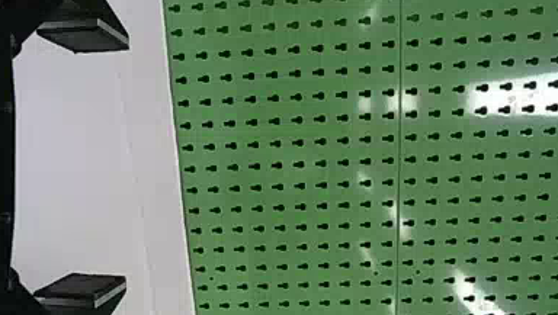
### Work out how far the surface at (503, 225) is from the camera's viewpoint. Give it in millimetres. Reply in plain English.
The surface at (503, 225) is at a depth of 719 millimetres.

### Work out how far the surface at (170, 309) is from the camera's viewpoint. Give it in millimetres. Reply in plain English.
The surface at (170, 309) is at a depth of 708 millimetres.

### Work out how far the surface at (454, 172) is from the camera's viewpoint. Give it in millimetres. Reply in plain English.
The surface at (454, 172) is at a depth of 704 millimetres.

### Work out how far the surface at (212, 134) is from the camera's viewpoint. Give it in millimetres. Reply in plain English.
The surface at (212, 134) is at a depth of 709 millimetres.

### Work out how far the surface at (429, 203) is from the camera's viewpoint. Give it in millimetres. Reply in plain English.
The surface at (429, 203) is at a depth of 717 millimetres.

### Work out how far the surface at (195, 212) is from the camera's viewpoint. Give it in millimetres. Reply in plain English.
The surface at (195, 212) is at a depth of 742 millimetres.

